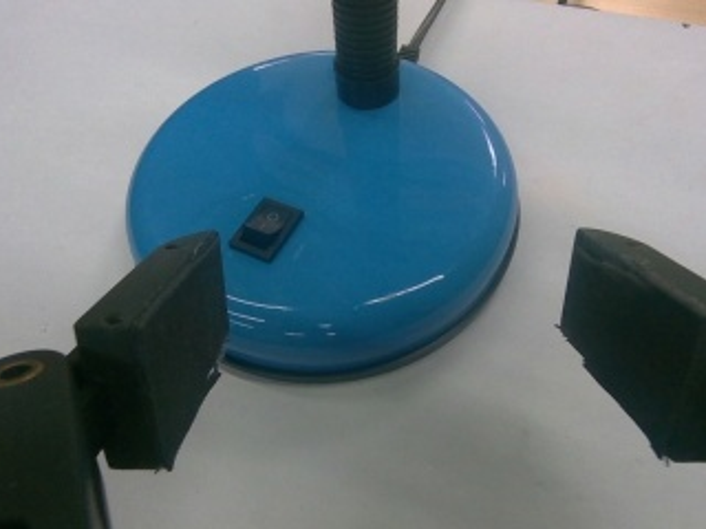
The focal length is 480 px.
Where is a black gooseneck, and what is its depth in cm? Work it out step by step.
Location: (367, 42)
Edge pixels: (336, 55), (398, 55)
Size in the image = 398 − 336 = 62 px
Physical size ≈ 2.2 cm
Depth = focal length × physical size / size in the image = 480 × 2.2 / 62 = 17.0 cm
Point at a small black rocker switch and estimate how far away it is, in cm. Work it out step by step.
Location: (268, 228)
Edge pixels: (248, 255), (283, 203)
Size in the image = √((283 − 248)² + (255 − 203)²) = 63 px
Physical size ≈ 2.0 cm
Depth = focal length × physical size / size in the image = 480 × 2.0 / 63 = 15.2 cm
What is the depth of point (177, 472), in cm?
13.6
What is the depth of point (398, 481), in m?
0.133
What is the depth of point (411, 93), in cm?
18.4
